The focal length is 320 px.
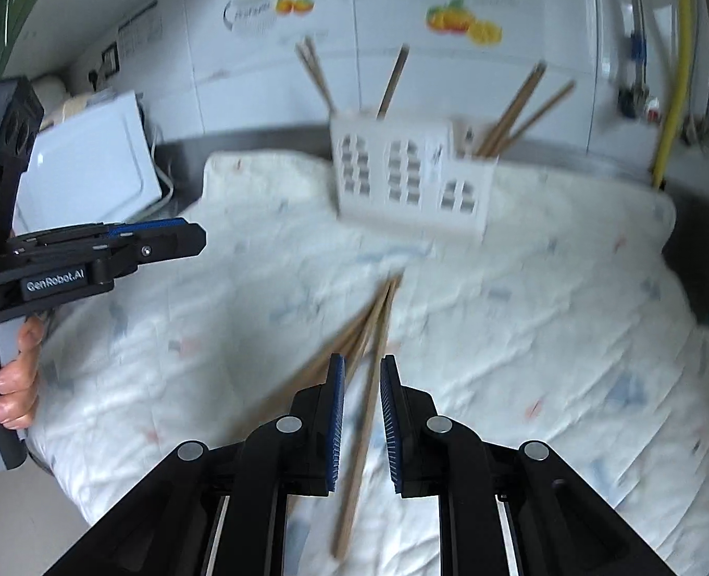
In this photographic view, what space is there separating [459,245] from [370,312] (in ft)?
0.495

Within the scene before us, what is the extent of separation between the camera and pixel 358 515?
0.154 m

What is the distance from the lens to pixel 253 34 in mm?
375

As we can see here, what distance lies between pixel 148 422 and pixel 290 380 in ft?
0.416

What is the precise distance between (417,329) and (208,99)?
1.799 feet

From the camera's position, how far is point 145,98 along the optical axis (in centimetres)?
51.3

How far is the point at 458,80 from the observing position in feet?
1.121

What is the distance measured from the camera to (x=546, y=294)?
28.4 cm

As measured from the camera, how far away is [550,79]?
289 mm

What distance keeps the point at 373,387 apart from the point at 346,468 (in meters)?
0.063

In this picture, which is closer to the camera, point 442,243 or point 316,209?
point 442,243

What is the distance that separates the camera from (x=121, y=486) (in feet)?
0.514

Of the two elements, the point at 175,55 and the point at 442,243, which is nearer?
the point at 442,243

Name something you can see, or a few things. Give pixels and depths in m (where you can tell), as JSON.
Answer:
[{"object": "white quilted cloth", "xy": [541, 337], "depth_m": 0.244}, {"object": "white appliance", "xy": [92, 164]}, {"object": "white slotted utensil holder", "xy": [411, 174], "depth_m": 0.329}]

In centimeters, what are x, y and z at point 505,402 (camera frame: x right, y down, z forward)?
(10.8, 8.3, 20.3)

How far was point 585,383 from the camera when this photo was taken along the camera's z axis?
0.199 metres

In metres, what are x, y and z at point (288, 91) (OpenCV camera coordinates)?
(-0.105, -0.309, 0.430)

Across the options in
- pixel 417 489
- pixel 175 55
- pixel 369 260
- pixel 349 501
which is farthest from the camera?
pixel 175 55
